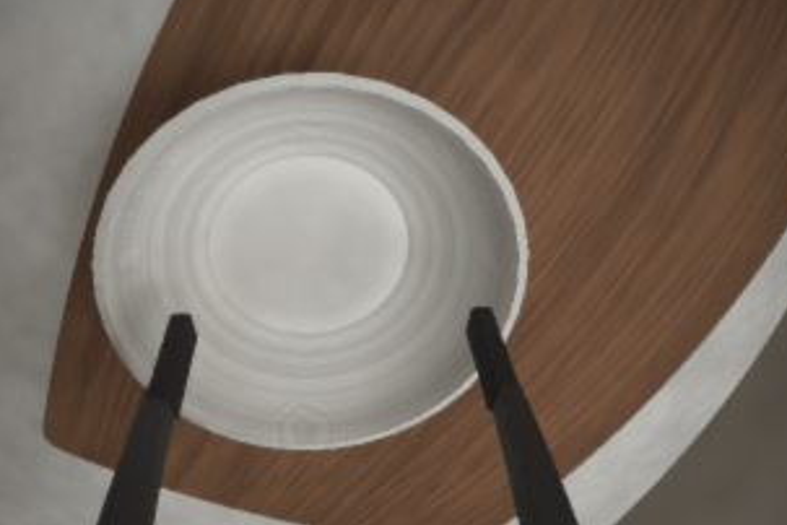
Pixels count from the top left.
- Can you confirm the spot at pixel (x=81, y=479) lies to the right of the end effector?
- Nope.
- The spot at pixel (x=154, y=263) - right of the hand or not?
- Nope.
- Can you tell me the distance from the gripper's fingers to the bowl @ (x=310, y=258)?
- 0.041 metres.
